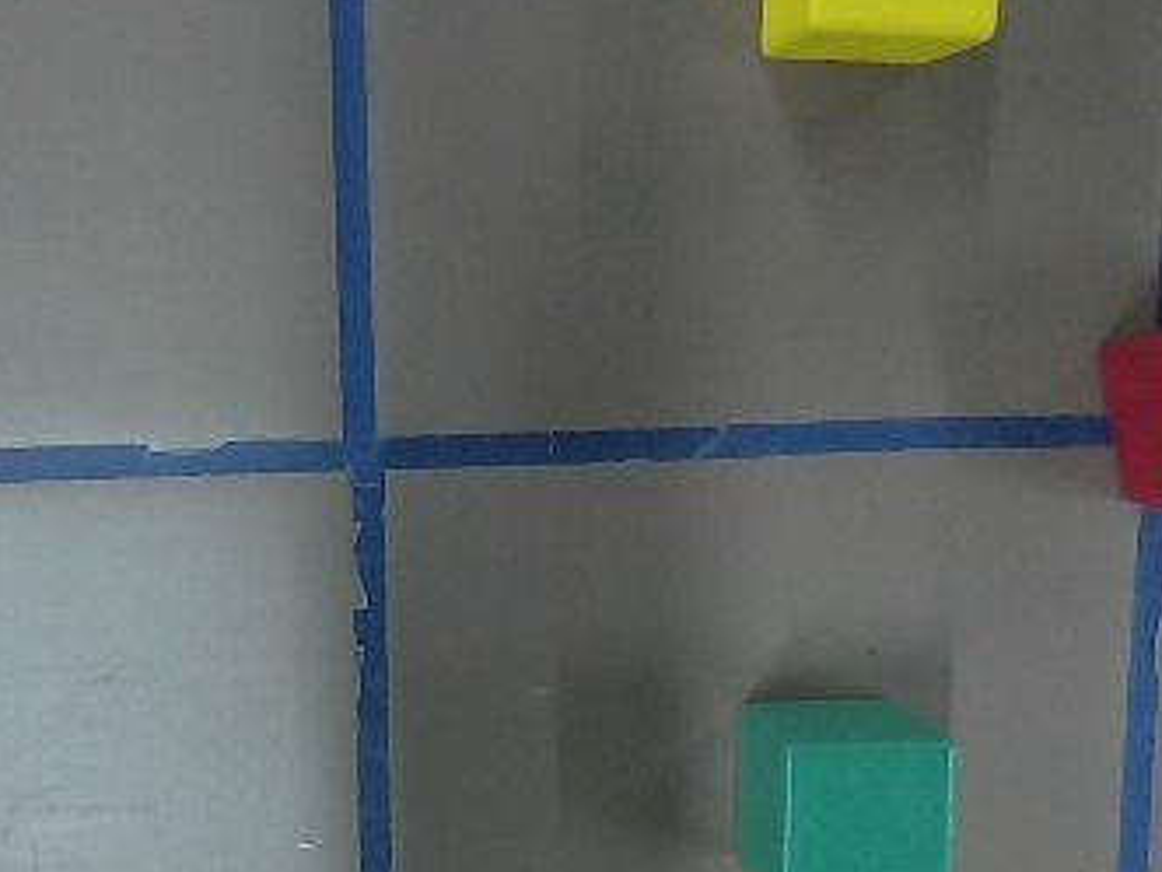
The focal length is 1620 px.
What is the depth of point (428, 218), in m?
0.469
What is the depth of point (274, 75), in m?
0.459
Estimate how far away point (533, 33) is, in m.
0.462
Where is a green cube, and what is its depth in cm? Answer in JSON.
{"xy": [841, 779], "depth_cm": 45.8}
